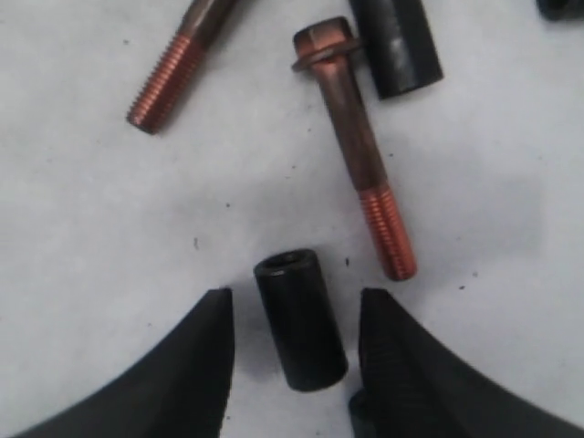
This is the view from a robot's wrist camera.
In reality, the black sleeve is 1.6 cm wide.
The black sleeve at (301,319) lies at a distance from the copper bolt at (356,147) of about 4.6 cm.
The real-world length of the black sleeve comes to approximately 3.6 cm.
